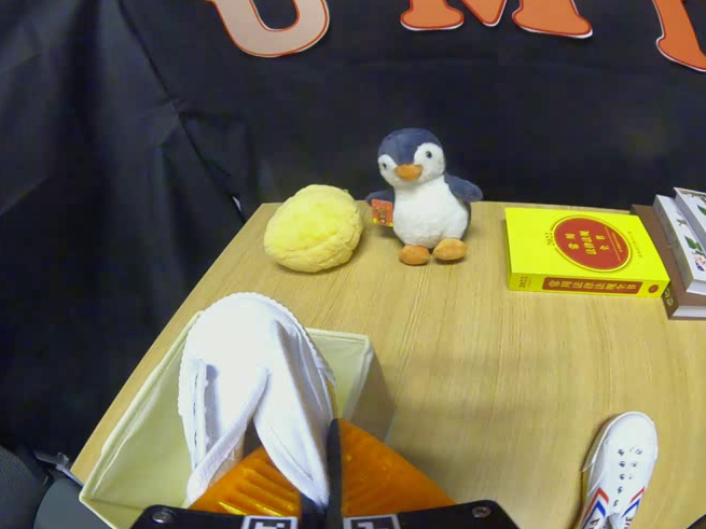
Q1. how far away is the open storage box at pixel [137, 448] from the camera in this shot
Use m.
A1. 0.230 metres

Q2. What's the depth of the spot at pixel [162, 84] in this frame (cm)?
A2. 75.9 centimetres

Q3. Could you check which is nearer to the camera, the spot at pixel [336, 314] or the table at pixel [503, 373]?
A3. The table at pixel [503, 373]

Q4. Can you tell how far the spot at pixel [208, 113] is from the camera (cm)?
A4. 83.2 centimetres

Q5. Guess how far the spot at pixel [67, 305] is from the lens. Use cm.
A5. 67.4 centimetres

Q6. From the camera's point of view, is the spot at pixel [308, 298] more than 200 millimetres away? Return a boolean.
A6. True

